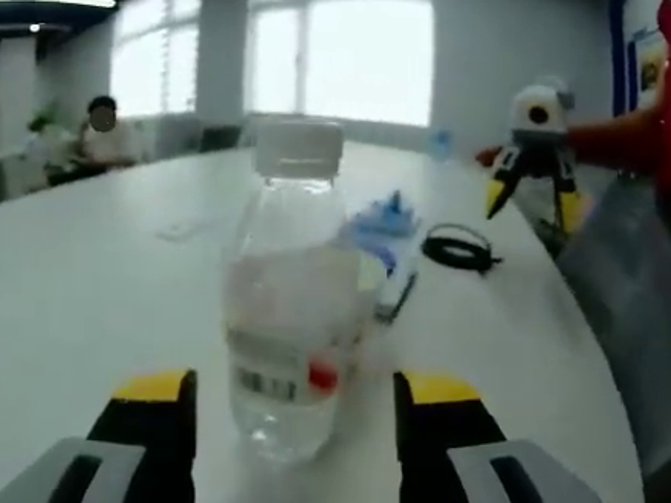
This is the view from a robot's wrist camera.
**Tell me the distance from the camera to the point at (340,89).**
Around 2.51 m.

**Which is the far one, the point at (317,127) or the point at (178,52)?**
The point at (178,52).

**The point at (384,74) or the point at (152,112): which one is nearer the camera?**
The point at (384,74).

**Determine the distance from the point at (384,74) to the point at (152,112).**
Around 2.71 m.

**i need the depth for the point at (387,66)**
Around 2.30 m.

